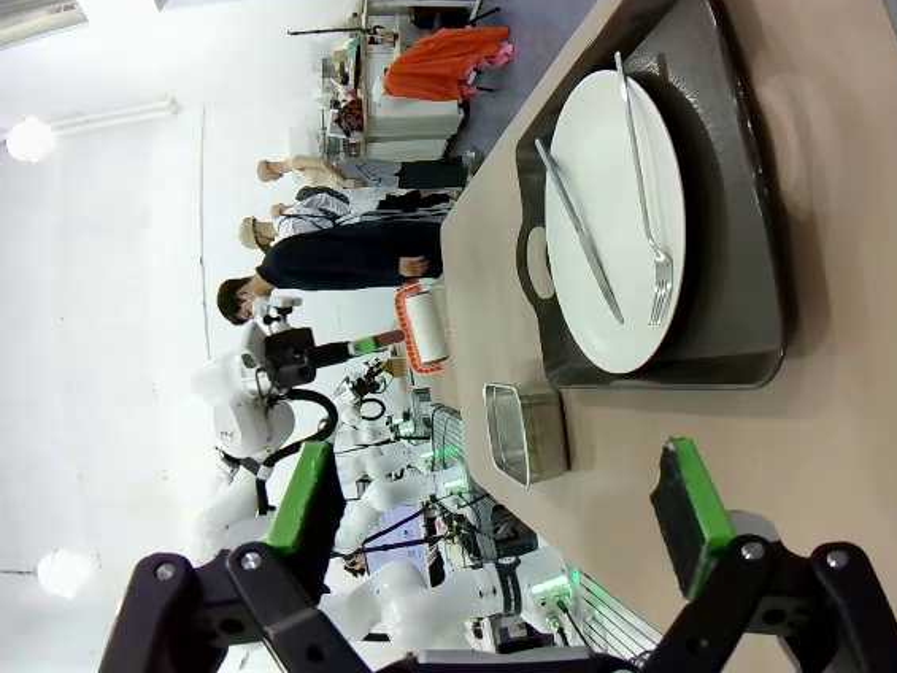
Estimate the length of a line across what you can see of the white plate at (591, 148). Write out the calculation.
Actual span ≈ 25.2 cm
Edges: (615, 73), (615, 372)
Span in the image = 372 - 73 = 299 px
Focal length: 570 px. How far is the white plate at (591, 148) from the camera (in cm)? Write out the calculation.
Depth = focal length · actual span / span in the image = 570 · 25.2 / 299 = 48.0 cm
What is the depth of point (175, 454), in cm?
397.7
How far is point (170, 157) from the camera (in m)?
3.99
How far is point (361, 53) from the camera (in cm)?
368.0
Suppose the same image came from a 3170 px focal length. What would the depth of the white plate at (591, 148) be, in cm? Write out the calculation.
Depth = focal length · actual span / span in the image = 3170 · 25.2 / 299 = 267.2 cm
